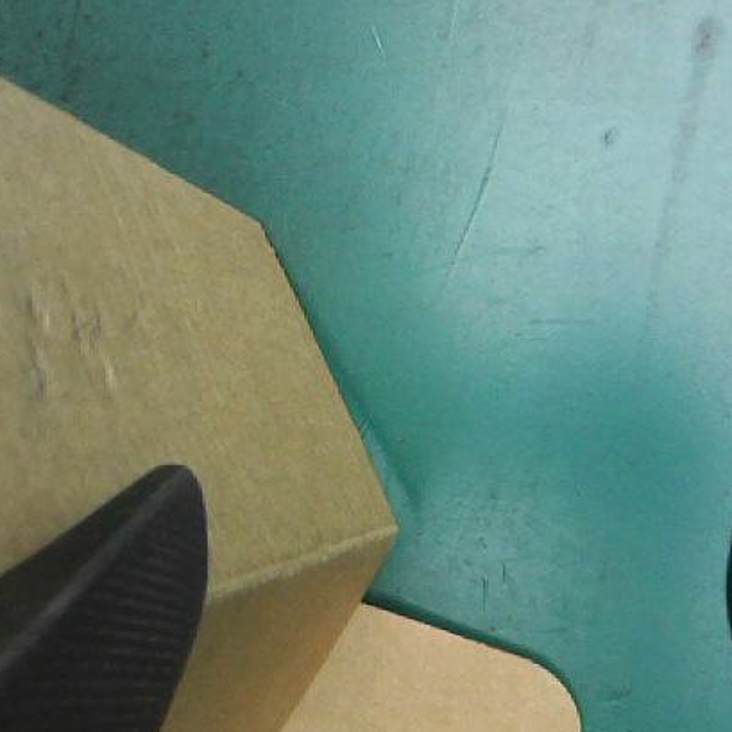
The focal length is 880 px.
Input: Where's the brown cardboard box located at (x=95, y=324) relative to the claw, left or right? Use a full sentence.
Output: In the photo, the brown cardboard box located at (x=95, y=324) is found to the left of the gripper.
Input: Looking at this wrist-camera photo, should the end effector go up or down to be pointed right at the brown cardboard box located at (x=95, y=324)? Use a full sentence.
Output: For the jaws to point directly at the brown cardboard box located at (x=95, y=324), the camera frame direction is up.
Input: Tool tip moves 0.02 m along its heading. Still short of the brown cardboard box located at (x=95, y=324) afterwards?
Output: Yes
